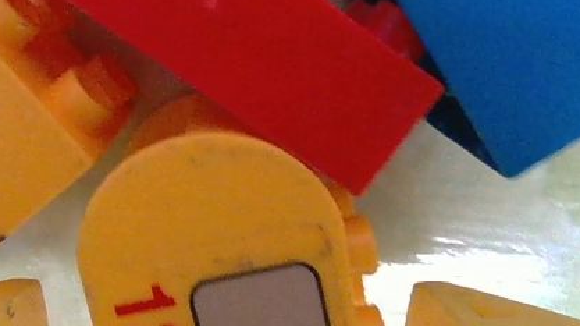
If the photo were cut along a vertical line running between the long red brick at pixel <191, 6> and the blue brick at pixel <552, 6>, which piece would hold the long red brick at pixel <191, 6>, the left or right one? left
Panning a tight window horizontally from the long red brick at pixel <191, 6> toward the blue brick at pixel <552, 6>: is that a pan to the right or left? right
